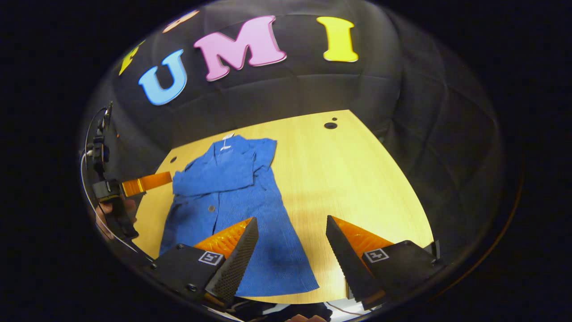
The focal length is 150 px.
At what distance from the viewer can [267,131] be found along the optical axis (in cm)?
59.4

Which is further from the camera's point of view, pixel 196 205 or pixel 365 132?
pixel 365 132

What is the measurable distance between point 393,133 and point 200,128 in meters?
1.105

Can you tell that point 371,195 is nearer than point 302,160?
Yes

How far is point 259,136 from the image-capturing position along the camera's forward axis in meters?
0.581

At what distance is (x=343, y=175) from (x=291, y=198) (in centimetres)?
14.6

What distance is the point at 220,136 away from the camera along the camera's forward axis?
675 millimetres

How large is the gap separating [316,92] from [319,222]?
572 mm

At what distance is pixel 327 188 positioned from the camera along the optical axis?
318 millimetres

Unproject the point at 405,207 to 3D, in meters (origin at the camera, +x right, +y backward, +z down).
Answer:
(0.267, -0.225, 0.107)

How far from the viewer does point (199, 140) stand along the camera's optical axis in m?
0.708

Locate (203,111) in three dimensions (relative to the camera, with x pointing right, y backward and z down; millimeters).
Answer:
(-423, -570, -305)

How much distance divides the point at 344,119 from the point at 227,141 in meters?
0.531

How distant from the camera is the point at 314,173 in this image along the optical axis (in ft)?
1.193

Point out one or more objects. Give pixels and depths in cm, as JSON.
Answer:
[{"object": "bare table", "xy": [358, 178], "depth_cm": 32.1}]

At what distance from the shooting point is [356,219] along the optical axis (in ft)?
0.800

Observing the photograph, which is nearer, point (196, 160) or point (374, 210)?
point (374, 210)

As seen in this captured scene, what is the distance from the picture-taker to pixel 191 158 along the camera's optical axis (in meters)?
0.571
